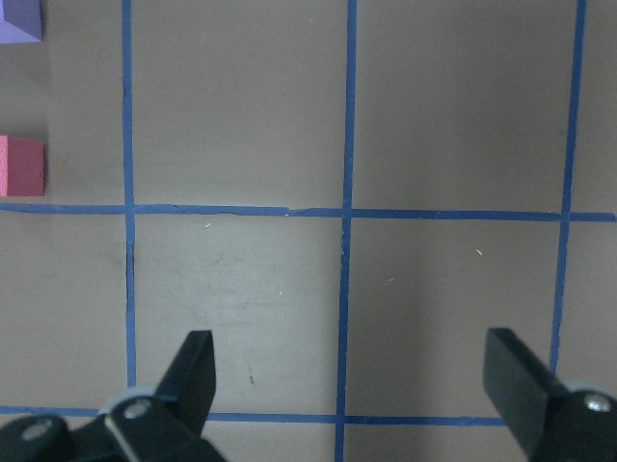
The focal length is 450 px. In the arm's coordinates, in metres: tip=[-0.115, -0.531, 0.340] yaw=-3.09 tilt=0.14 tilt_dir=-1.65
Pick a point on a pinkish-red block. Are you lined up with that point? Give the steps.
Pinkish-red block: pixel (20, 154)
Where the gripper would land: (329, 242)
Error right in the picture ≈ -0.314 m
Error up in the picture ≈ 0.099 m
Picture right, in the arm's axes = (cos(yaw), sin(yaw)) = (cos(-3.09), sin(-3.09)) = (-0.999, -0.052)
Picture up, in the arm's axes = (-sin(yaw), cos(yaw)) = (0.052, -0.999)
Move = error right × picture right + error up × picture up = -0.314 × (-0.999, -0.052) + 0.099 × (0.052, -0.999) = (0.319, -0.083) m
New position = tip + move = (-0.115, -0.531) + (0.319, -0.083) = (0.204, -0.614) m
Distance to move = √(0.319² + (-0.083)²) = 0.330 m
Lined up (within 0.02 m)? 0.330 ≥ 0.02, so no
